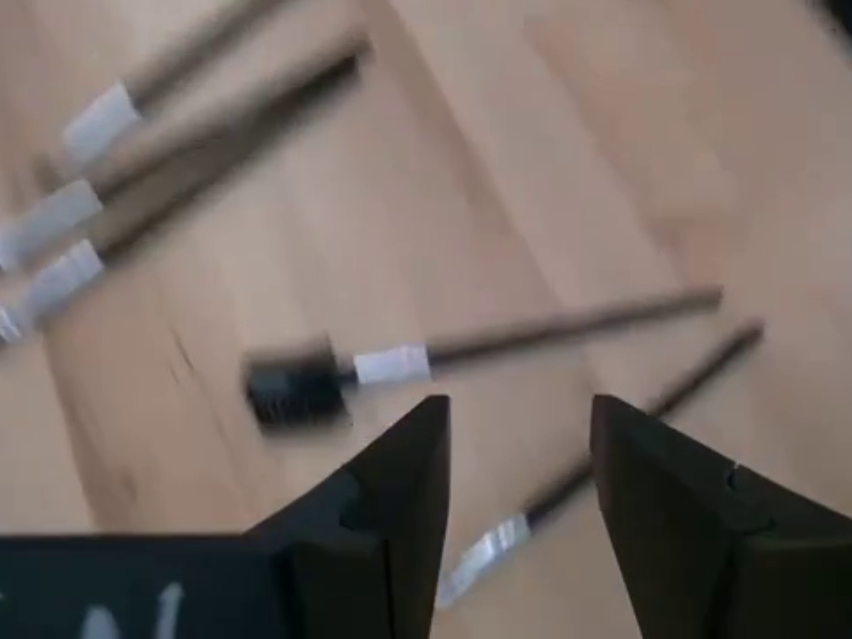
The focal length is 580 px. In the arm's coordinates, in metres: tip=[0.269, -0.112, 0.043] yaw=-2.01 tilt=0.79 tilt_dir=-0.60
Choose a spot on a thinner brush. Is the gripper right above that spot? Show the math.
Thinner brush: at (563, 490)
Where the gripper would land: (477, 476)
Gap right in the image ≈ 0.024 m
Gap up in the image ≈ -0.004 m
Image right, in the arm's axes = (cos(yaw), sin(yaw)) = (cos(-2.01), sin(-2.01)) = (-0.425, -0.905)
Image up, in the arm's axes = (-sin(yaw), cos(yaw)) = (0.905, -0.425)
Move = gap right × image right + gap up × image up = 0.024 × (-0.425, -0.905) + (-0.004) × (0.905, -0.425) = (-0.014, -0.020) m
Goal = tip + move = (0.269, -0.112) + (-0.014, -0.020) = (0.255, -0.132) m
Length of the move = √((-0.014)² + (-0.020)²) = 0.024 m
Lined up (within 0.02 m)? 0.024 ≥ 0.02, so no
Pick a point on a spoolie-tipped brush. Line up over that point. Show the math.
Spoolie-tipped brush: at (432, 362)
Where the gripper would land: (477, 476)
Gap right in the image ≈ -0.014 m
Gap up in the image ≈ 0.031 m
Image right, in the arm's axes = (cos(yaw), sin(yaw)) = (cos(-2.01), sin(-2.01)) = (-0.425, -0.905)
Image up, in the arm's axes = (-sin(yaw), cos(yaw)) = (0.905, -0.425)
Move = gap right × image right + gap up × image up = -0.014 × (-0.425, -0.905) + 0.031 × (0.905, -0.425) = (0.034, -0.001) m
Goal = tip + move = (0.269, -0.112) + (0.034, -0.001) = (0.303, -0.113) m
Length of the move = √(0.034² + (-0.001)²) = 0.034 m
Lined up before moving (within 0.02 m)? 0.034 ≥ 0.02, so no
